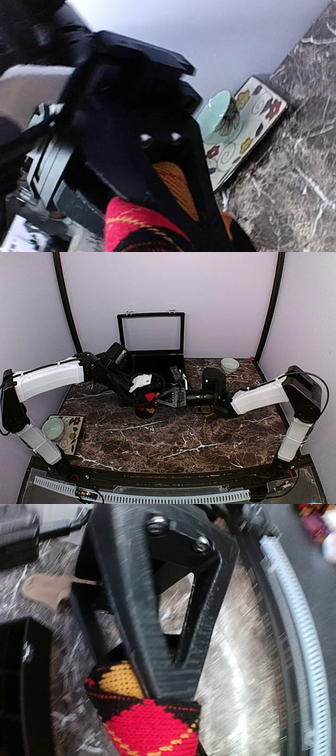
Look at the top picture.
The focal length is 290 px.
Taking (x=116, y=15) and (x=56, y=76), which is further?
(x=116, y=15)

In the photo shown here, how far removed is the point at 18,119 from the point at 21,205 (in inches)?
37.62

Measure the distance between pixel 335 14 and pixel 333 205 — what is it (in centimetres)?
38.8

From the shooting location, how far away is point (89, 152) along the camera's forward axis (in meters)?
0.114

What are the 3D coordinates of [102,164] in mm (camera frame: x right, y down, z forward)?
(-26, 15, 112)

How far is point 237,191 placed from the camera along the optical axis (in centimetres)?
46.2

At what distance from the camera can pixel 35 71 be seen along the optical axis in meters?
0.110

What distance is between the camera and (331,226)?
0.263m

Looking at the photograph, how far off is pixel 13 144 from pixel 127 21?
559 mm

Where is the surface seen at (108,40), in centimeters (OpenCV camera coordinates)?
(-2.5, -3.5, 11.6)

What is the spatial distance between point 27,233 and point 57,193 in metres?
3.764

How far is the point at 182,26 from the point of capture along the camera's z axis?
598mm

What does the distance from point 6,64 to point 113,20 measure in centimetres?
53.5

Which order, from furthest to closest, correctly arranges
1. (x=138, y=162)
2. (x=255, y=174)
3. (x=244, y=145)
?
(x=244, y=145)
(x=255, y=174)
(x=138, y=162)

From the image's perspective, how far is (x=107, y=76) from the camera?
0.386 ft

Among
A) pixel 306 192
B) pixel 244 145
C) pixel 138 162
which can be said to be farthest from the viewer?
pixel 244 145

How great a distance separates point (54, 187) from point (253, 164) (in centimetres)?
38.9

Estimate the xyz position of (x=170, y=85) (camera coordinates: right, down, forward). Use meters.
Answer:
(0.001, -0.020, 0.140)

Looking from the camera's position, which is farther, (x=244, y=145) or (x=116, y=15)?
(x=116, y=15)

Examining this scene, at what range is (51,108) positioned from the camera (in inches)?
4.91

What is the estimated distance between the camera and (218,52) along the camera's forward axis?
0.619 metres

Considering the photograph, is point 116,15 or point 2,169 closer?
point 2,169

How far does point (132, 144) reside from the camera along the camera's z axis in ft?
0.376
